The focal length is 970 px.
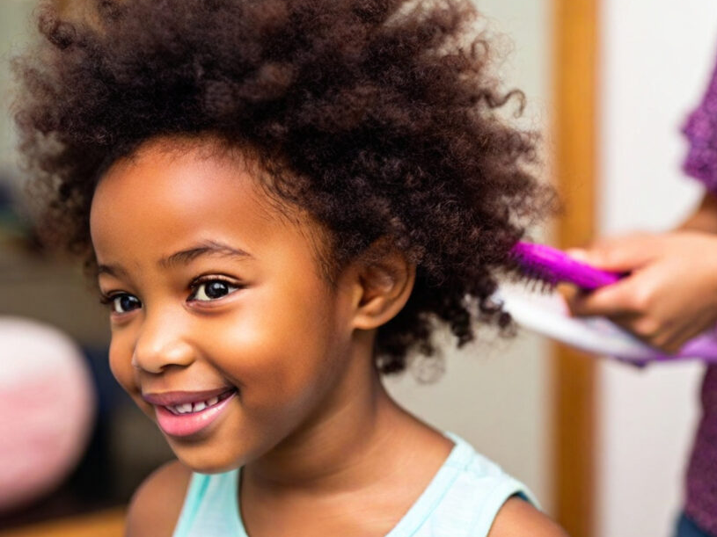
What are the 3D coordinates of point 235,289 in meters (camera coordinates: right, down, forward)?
(-0.08, 0.01, 0.60)

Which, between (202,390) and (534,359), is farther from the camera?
(534,359)

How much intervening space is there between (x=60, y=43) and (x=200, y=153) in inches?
5.8

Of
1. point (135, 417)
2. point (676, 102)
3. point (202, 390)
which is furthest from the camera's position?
point (135, 417)

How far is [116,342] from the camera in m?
0.64

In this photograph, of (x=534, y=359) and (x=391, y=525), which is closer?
(x=391, y=525)

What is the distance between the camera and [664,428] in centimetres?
163

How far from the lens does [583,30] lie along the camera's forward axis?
166cm

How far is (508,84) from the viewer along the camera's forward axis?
1653mm

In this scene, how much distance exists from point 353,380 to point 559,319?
7.5 inches

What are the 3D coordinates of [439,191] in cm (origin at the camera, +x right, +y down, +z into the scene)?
(5, -5, 65)

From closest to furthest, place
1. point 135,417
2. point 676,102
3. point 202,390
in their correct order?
point 202,390 → point 676,102 → point 135,417

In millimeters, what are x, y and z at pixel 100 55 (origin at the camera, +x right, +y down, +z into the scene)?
(-172, -142, 647)

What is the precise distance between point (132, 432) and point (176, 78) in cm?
144

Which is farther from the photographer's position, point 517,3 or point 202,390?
point 517,3

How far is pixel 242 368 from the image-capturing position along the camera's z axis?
0.59 metres

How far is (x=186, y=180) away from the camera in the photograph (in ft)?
1.98

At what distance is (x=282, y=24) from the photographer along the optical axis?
0.60m

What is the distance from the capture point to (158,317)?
602 millimetres

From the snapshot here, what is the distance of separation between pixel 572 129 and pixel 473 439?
1.95 ft

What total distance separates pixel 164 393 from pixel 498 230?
261 millimetres

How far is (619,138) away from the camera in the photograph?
1674 mm

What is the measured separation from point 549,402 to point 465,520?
118 centimetres
